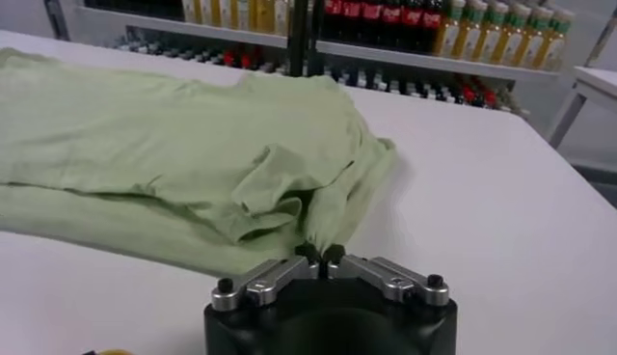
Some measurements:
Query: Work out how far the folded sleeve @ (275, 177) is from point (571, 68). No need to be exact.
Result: It's about 129 cm.
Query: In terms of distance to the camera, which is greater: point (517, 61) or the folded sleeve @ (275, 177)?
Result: Looks like point (517, 61).
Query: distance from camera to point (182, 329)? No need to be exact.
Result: Looks like 19 cm.
